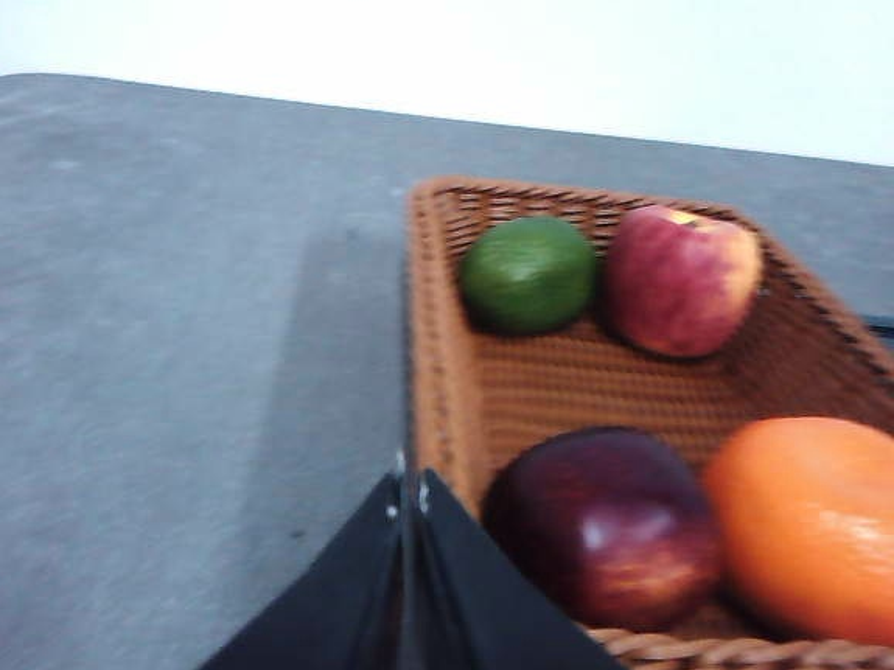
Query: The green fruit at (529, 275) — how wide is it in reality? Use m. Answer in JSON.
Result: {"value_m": 0.070}
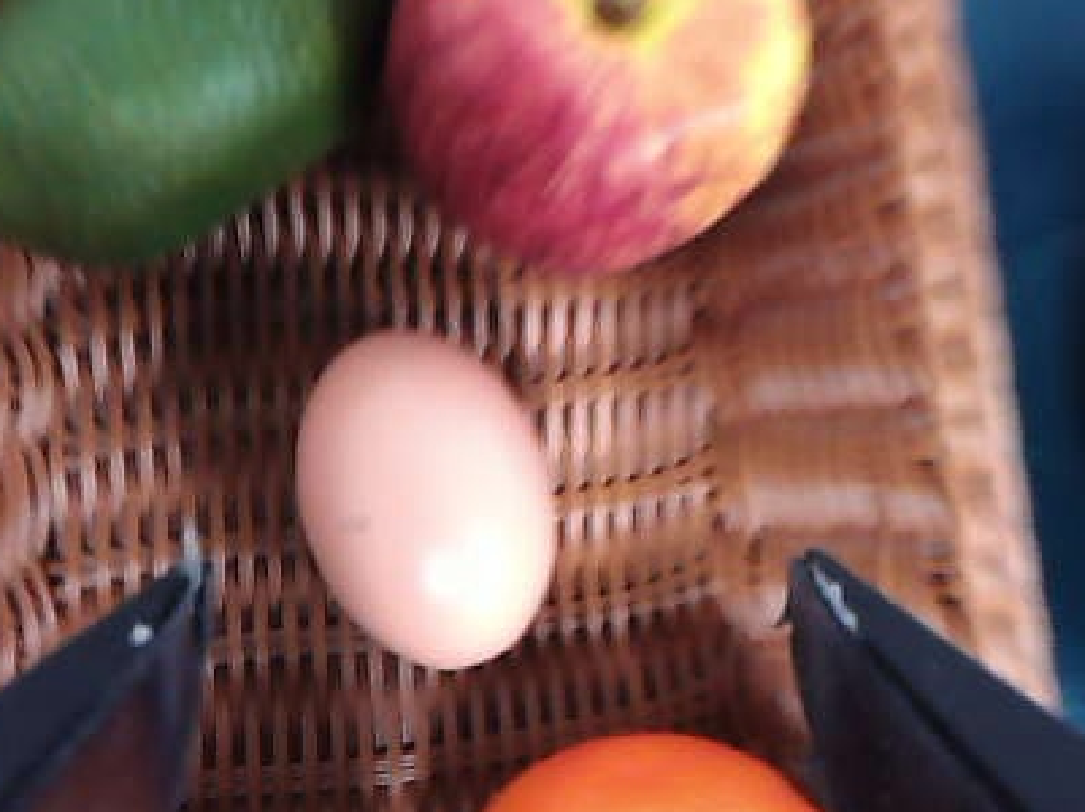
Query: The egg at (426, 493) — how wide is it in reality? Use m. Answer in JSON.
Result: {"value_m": 0.043}
